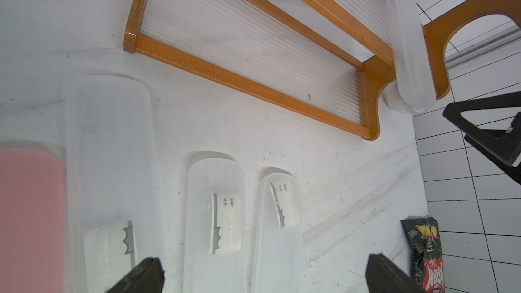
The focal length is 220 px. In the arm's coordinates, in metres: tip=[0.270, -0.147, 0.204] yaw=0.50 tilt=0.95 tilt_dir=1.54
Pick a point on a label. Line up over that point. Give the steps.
Label: pixel (227, 224)
Spot straight below the gripper: (160, 234)
Offset right in the picture ≈ 0.080 m
Offset up in the picture ≈ 0.009 m
Picture right, in the arm's axes = (cos(yaw), sin(yaw)) = (cos(0.50), sin(0.50)) = (0.878, 0.479)
Picture up, in the arm's axes = (-sin(yaw), cos(yaw)) = (-0.479, 0.878)
Move = offset right × picture right + offset up × picture up = 0.080 × (0.878, 0.479) + 0.009 × (-0.479, 0.878) = (0.066, 0.046) m
Target = tip + move = (0.270, -0.147) + (0.066, 0.046) = (0.336, -0.101) m
Distance to move = √(0.066² + 0.046²) = 0.080 m
Lined up to begin with (within 0.02 m)? 0.080 ≥ 0.02, so no
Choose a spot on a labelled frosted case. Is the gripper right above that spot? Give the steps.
Labelled frosted case: pixel (214, 271)
Spot straight below the gripper: (160, 234)
Offset right in the picture ≈ 0.067 m
Offset up in the picture ≈ -0.042 m
Picture right, in the arm's axes = (cos(yaw), sin(yaw)) = (cos(0.50), sin(0.50)) = (0.878, 0.479)
Picture up, in the arm's axes = (-sin(yaw), cos(yaw)) = (-0.479, 0.878)
Move = offset right × picture right + offset up × picture up = 0.067 × (0.878, 0.479) + (-0.042) × (-0.479, 0.878) = (0.079, -0.005) m
Target = tip + move = (0.270, -0.147) + (0.079, -0.005) = (0.349, -0.152) m
Distance to move = √(0.079² + (-0.005)²) = 0.079 m
Lined up (within 0.02 m)? 0.079 ≥ 0.02, so no
